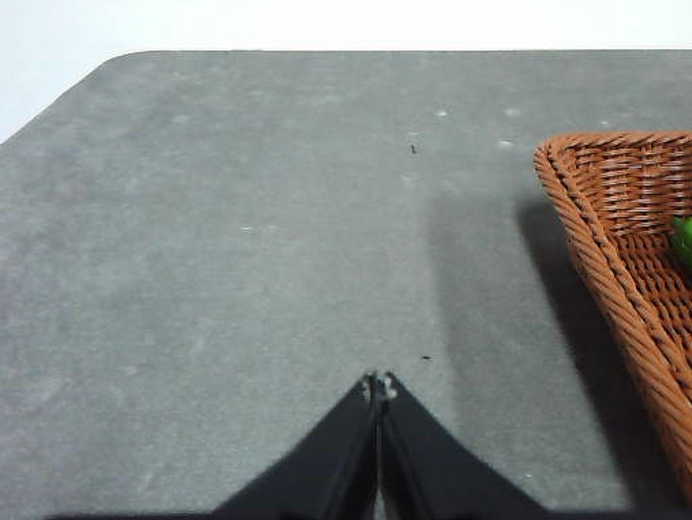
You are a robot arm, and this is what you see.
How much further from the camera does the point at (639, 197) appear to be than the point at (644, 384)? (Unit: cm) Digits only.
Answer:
16.1
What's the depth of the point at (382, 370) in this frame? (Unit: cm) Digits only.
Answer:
29.4
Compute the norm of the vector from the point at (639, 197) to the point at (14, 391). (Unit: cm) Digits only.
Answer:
35.1
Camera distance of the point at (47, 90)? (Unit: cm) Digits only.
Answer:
75.6
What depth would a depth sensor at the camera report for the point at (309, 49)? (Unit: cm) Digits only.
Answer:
73.7
